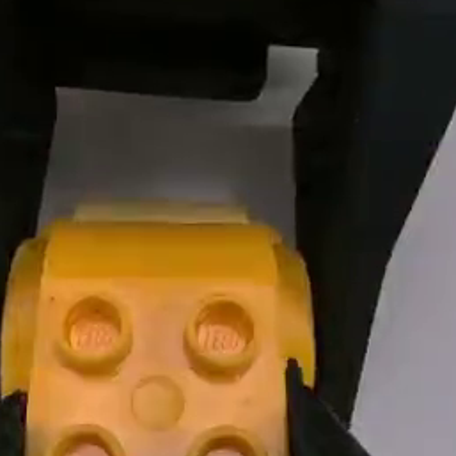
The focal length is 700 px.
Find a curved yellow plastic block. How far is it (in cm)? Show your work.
Location: (149, 332)
Edges: (29, 401), (284, 401)
Span in pixels = 284 − 29 = 255 px
True span ≈ 3.1 cm
Distance = focal length × true span / span in pixels = 700 × 3.1 / 255 = 8.5 cm
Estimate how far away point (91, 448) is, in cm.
8.2
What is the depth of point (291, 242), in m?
0.17
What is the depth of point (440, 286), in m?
0.16
